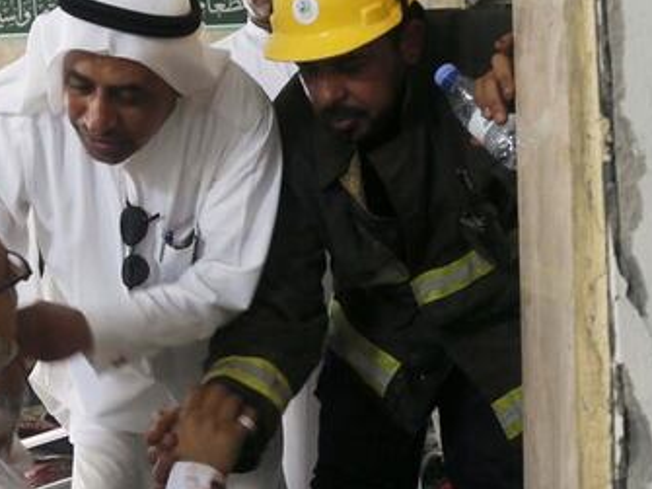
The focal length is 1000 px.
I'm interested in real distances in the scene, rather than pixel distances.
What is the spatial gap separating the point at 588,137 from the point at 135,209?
48.3 inches

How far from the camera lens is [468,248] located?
188 centimetres

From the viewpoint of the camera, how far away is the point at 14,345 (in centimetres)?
142

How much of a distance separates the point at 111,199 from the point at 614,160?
1322 mm

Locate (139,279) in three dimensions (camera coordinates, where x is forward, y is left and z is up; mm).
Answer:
(2053, 382, -73)

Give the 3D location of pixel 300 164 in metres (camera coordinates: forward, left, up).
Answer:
(2.01, 0.05, 0.16)

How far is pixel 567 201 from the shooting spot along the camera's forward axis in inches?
40.7

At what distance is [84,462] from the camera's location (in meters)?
2.10

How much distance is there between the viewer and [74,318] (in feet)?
6.07

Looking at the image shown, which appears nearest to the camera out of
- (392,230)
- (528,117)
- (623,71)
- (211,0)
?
(623,71)

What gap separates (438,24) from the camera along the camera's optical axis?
200 centimetres

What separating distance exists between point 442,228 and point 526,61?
657mm

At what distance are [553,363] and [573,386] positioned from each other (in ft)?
0.36

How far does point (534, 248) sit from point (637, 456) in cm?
35

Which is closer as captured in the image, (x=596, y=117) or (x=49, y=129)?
(x=596, y=117)

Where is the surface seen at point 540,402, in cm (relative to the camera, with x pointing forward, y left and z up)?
(123, -26, -20)

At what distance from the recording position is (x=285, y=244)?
6.59 ft

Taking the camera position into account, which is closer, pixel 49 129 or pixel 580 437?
pixel 580 437

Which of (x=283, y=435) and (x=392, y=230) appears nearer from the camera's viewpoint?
(x=392, y=230)

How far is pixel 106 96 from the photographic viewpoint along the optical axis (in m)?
1.89

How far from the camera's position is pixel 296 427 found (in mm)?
2673

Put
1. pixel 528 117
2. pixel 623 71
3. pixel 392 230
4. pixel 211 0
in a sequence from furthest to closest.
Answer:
pixel 211 0 → pixel 392 230 → pixel 528 117 → pixel 623 71

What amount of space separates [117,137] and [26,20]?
20.5 feet
